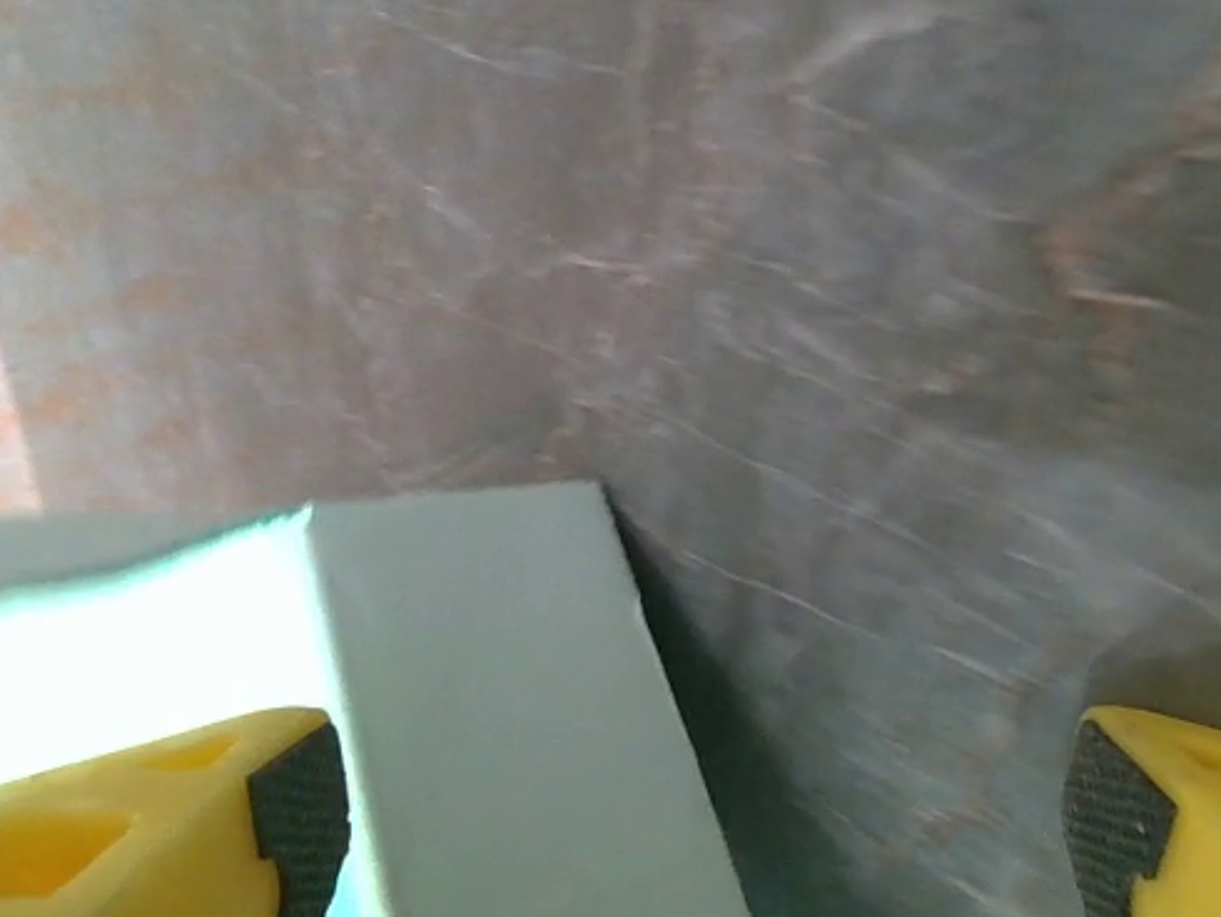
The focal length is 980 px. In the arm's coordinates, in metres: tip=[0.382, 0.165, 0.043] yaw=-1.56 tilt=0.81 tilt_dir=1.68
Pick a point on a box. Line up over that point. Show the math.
Box: pixel (517, 768)
Going straight down, the gripper lands at: (869, 621)
Gap right in the image ≈ -0.022 m
Gap up in the image ≈ -0.015 m
Image right, in the arm's axes = (cos(yaw), sin(yaw)) = (cos(-1.56), sin(-1.56)) = (0.011, -1.000)
Image up, in the arm's axes = (-sin(yaw), cos(yaw)) = (1.000, 0.011)
Move = gap right × image right + gap up × image up = -0.022 × (0.011, -1.000) + (-0.015) × (1.000, 0.011) = (-0.015, 0.022) m
New position = tip + move = (0.382, 0.165) + (-0.015, 0.022) = (0.367, 0.187) m
Distance to move = √((-0.015)² + 0.022²) = 0.027 m
Lined up to begin with (within 0.02 m)? 0.027 ≥ 0.02, so no
